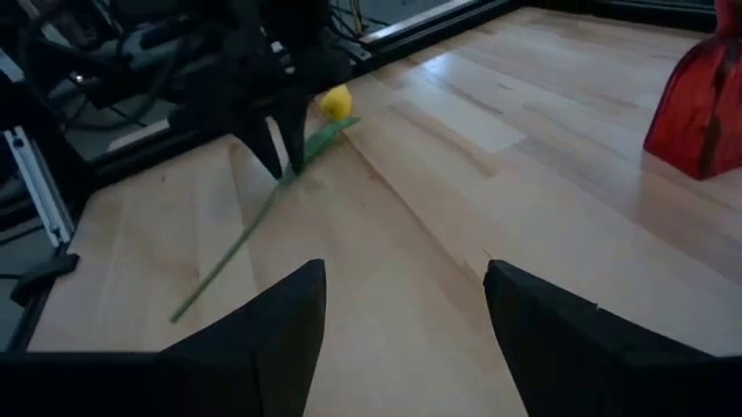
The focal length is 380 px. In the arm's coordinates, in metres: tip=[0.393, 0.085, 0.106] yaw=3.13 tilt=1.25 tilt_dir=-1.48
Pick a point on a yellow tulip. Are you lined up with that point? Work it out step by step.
Yellow tulip: at (336, 103)
Going straight down, the gripper lands: below the image
Offset right in the image ≈ -0.088 m
Offset up in the image ≈ 0.363 m
Image right, in the arm's axes = (cos(yaw), sin(yaw)) = (cos(3.13), sin(3.13)) = (-1.000, 0.012)
Image up, in the arm's axes = (-sin(yaw), cos(yaw)) = (-0.012, -1.000)
Move = offset right · image right + offset up · image up = -0.088 · (-1.000, 0.012) + 0.363 · (-0.012, -1.000) = (0.084, -0.364) m
Target = tip + move = (0.393, 0.085) + (0.084, -0.364) = (0.477, -0.279) m
Distance to move = √(0.084² + (-0.364)²) = 0.374 m
Lined up (within 0.02 m)? 0.374 ≥ 0.02, so no
